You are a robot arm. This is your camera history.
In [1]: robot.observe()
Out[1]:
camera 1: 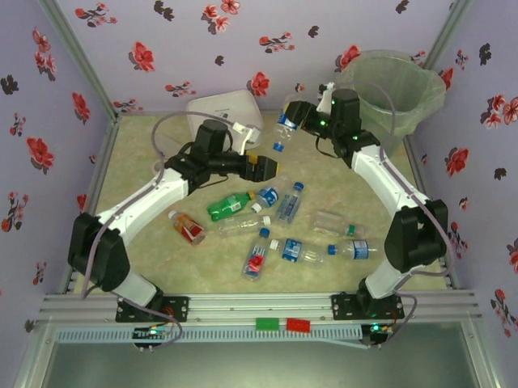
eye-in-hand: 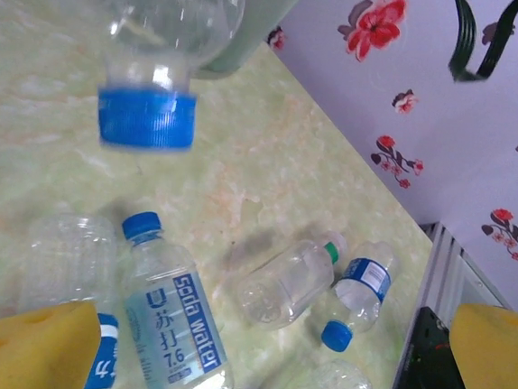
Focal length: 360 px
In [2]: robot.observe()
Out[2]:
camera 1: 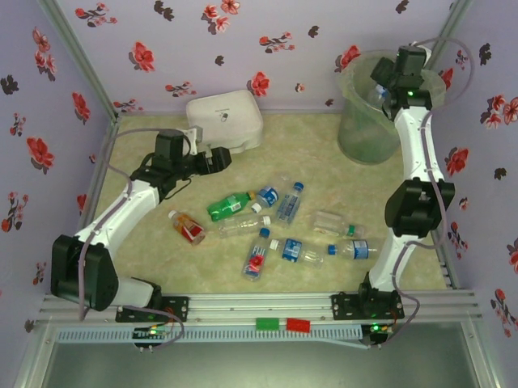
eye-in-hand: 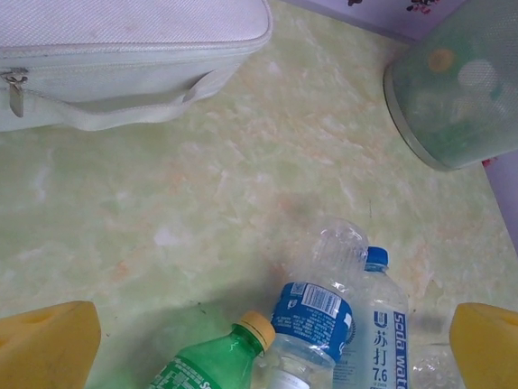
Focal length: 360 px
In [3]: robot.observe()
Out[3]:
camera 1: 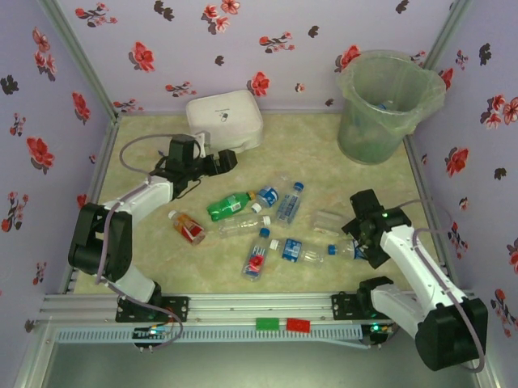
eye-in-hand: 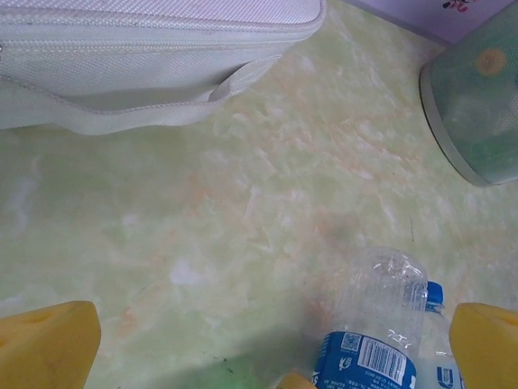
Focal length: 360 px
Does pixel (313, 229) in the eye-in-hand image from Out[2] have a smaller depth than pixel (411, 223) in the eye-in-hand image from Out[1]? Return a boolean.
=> True
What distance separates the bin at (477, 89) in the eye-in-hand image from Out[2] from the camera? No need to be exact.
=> ~43 centimeters
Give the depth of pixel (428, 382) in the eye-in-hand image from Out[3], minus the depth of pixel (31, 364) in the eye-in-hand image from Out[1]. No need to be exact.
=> 18 centimeters
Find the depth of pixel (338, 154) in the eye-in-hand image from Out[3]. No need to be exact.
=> ~35 centimeters
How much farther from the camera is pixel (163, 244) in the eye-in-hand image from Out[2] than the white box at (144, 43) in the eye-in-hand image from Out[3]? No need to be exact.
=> 13 centimeters
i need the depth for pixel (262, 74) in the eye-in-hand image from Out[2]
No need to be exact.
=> ~41 centimeters
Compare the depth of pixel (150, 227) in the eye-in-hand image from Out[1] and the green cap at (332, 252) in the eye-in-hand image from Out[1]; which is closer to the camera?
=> Pixel (150, 227) in the eye-in-hand image from Out[1]
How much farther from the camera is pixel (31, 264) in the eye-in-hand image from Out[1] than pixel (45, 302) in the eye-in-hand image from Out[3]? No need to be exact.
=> 8 centimeters
